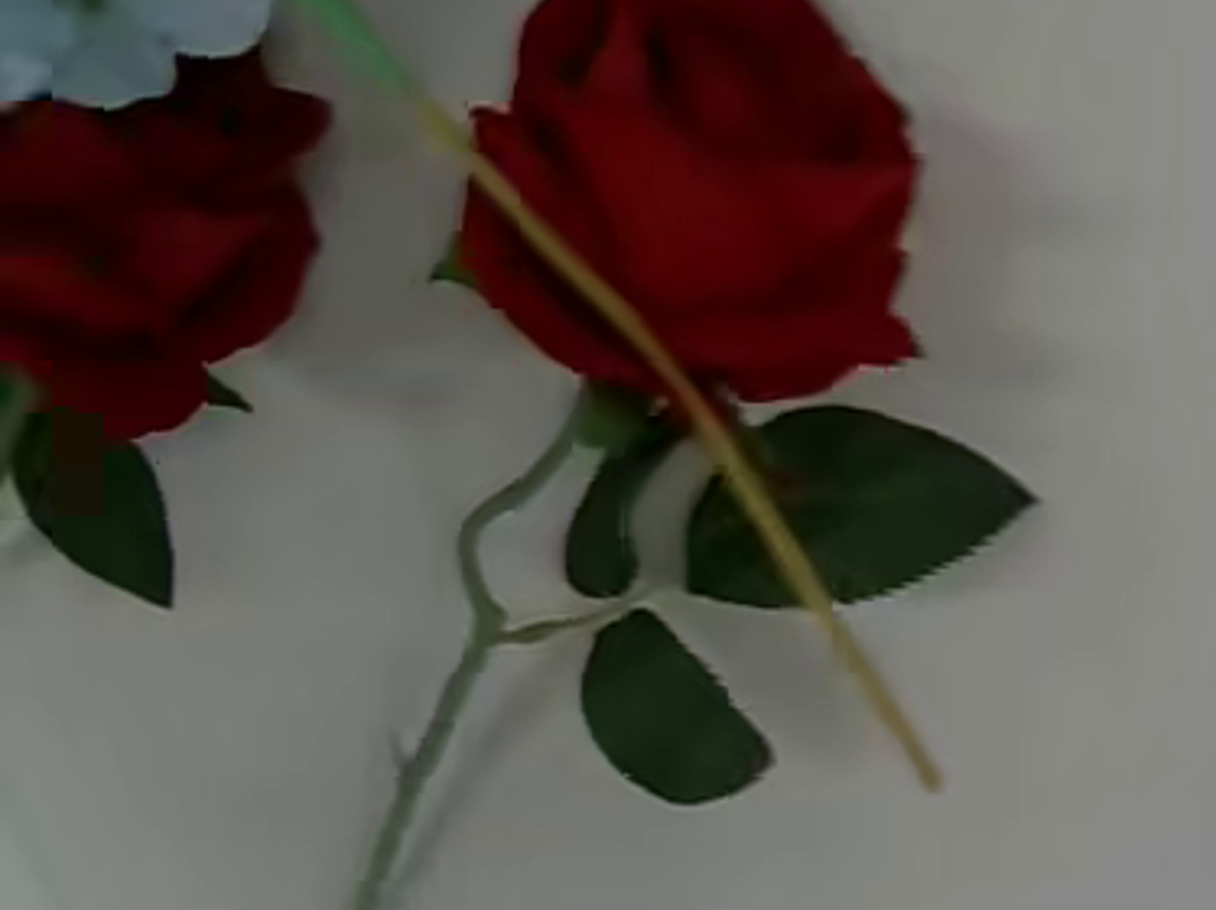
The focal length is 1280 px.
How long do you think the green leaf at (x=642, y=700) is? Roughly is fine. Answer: 42 millimetres
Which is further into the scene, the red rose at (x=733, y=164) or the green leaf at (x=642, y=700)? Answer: the green leaf
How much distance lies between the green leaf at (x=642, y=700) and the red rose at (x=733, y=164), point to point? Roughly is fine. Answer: 117 millimetres
